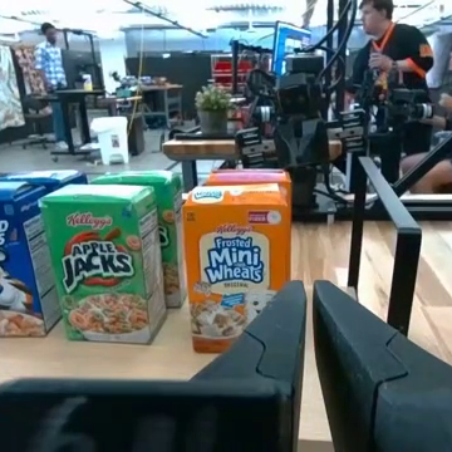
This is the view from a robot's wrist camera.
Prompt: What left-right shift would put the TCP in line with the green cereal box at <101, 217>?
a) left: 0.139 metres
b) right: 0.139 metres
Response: a

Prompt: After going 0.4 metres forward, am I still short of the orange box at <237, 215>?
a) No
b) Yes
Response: a

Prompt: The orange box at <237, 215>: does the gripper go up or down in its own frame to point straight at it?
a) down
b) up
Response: a

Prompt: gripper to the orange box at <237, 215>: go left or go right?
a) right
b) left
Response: b

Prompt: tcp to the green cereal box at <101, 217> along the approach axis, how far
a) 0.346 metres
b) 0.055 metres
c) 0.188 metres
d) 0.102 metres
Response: c

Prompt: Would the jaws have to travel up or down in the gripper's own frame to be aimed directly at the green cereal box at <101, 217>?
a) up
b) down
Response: b

